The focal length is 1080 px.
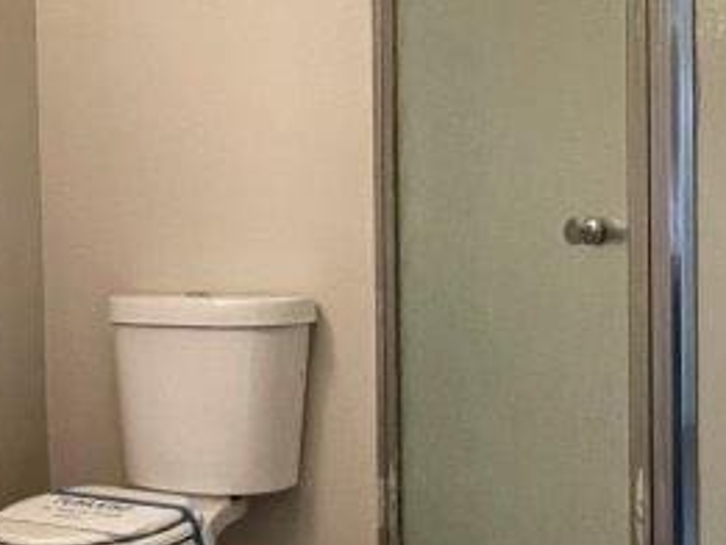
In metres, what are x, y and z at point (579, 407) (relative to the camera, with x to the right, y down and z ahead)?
(0.27, 0.17, 1.45)

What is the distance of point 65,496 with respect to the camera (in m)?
1.89

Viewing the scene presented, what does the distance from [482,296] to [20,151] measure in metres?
1.17

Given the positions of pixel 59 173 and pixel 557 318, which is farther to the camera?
pixel 59 173

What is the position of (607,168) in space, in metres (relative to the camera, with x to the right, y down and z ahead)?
(0.29, -0.13, 1.40)

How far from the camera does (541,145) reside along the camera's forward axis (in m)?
1.54

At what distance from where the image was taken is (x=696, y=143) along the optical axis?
4.21ft

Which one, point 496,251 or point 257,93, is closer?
point 496,251

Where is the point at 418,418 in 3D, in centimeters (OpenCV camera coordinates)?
(8, 23, 176)

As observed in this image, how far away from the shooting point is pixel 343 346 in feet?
7.18

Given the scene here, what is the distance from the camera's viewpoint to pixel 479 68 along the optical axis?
5.47 feet

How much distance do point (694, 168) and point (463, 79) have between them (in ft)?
1.65

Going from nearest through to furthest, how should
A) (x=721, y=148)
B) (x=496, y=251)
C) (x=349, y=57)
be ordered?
(x=721, y=148), (x=496, y=251), (x=349, y=57)

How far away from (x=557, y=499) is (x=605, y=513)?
0.10m

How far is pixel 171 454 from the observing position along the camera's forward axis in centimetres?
205

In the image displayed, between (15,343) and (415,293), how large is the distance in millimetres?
983

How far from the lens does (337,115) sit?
7.17 ft

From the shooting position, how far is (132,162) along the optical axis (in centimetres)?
231

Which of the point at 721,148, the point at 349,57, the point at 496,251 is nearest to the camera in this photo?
the point at 721,148

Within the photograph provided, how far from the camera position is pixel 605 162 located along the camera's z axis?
140 cm

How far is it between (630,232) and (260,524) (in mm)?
1204

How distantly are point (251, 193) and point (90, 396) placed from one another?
1.94 ft

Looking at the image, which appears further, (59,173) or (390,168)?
(59,173)
